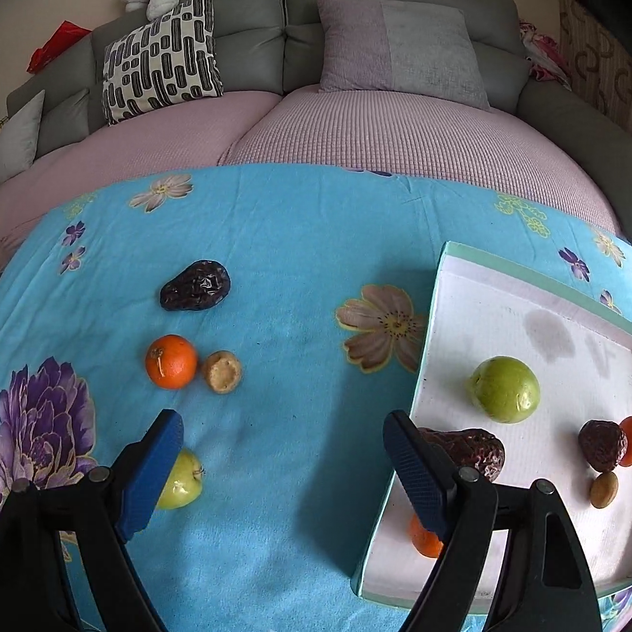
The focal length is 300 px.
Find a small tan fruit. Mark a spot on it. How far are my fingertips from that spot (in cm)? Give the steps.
Where the fingertips would meet: at (283, 416), depth ≈ 12.9 cm
Small tan fruit: at (223, 371), depth ≈ 17.8 cm
Forward = object depth − fingertip depth = 17.8 − 12.9 = 4.9 cm
Right of the fingertips ≈ -3.6 cm
Down from the fingertips ≈ -1.4 cm
Total distance = √(forward² + right² + down²) = √(4.9² + (-3.6)² + (-1.4)²) = 6.2 cm
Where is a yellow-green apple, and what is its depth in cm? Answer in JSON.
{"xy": [182, 482], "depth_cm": 13.7}
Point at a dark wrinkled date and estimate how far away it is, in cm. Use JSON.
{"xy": [195, 286], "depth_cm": 20.9}
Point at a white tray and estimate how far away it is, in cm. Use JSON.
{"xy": [472, 297], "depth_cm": 19.5}
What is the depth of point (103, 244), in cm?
29.0
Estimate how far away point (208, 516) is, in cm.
14.6
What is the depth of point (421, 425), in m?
0.157
